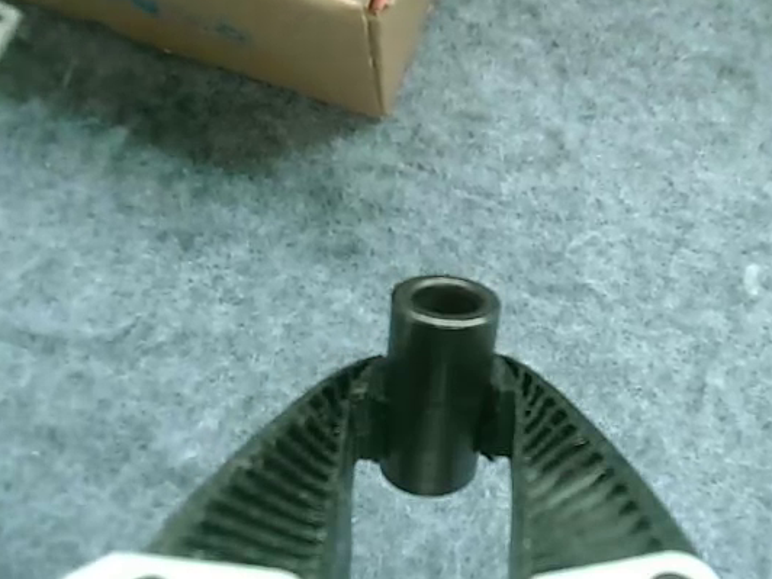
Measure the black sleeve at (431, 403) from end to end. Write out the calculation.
Physical size ≈ 3.9 cm
Endpoints: (418, 493), (451, 277)
Size in pixels = √((451 - 418)² + (493 - 277)²) = 219 px
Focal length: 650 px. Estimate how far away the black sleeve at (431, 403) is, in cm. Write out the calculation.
Distance from the camera = focal length · physical size / size in pixels = 650 · 3.9 / 219 = 11.6 cm
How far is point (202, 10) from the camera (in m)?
0.159
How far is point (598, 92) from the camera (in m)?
0.194
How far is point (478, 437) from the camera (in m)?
0.116
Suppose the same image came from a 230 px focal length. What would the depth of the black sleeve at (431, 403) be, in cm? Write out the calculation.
Distance from the camera = focal length · physical size / size in pixels = 230 · 3.9 / 219 = 4.1 cm
